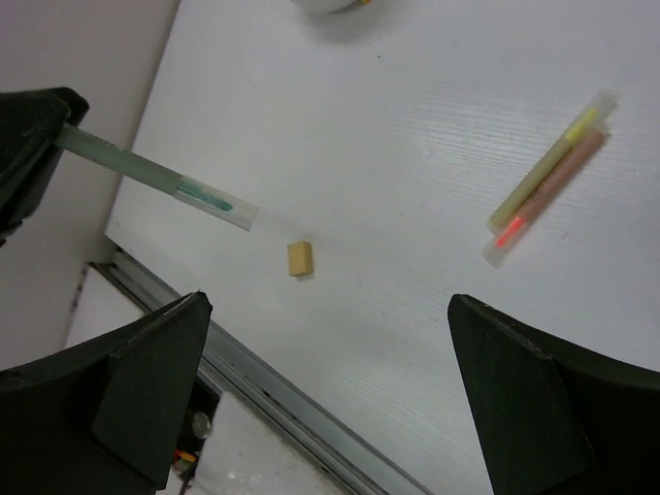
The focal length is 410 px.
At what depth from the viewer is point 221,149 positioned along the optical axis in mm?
527

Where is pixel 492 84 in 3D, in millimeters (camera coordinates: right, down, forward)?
(135, -131, 328)

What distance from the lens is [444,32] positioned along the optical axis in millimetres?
360

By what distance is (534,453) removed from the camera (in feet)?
0.282

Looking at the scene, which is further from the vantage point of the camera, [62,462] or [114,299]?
[114,299]

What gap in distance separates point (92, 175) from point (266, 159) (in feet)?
1.175

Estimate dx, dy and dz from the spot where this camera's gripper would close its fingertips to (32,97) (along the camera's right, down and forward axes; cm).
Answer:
(-12.0, -8.2, 1.5)

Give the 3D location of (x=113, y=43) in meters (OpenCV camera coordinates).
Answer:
(-0.324, -0.308, 0.613)

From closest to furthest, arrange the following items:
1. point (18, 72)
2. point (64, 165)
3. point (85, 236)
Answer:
point (18, 72) → point (64, 165) → point (85, 236)

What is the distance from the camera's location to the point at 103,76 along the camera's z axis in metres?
0.618

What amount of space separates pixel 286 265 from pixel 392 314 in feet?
0.436

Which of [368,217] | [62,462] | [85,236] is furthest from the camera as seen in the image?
[85,236]

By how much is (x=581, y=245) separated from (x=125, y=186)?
0.646 meters

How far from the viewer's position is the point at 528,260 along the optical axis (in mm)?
292

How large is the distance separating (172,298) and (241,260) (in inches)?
5.88

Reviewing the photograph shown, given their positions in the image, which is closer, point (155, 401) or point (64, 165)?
point (155, 401)

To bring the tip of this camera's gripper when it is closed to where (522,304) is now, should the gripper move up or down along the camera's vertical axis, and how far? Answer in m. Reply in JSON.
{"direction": "down", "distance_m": 0.022}

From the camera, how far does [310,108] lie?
44.3 centimetres

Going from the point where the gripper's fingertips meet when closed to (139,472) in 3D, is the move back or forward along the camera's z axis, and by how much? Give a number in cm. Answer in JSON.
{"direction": "back", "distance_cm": 5.1}

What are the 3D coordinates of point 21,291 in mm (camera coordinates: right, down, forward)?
(-479, 72, 630)

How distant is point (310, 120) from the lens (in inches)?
17.33

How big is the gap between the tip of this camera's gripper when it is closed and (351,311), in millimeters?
230

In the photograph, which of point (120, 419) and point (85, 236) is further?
point (85, 236)

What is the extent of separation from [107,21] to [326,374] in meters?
0.600

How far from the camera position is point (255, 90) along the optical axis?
19.86 inches

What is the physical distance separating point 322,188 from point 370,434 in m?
0.235

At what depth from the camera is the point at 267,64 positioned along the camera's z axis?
1.632 feet
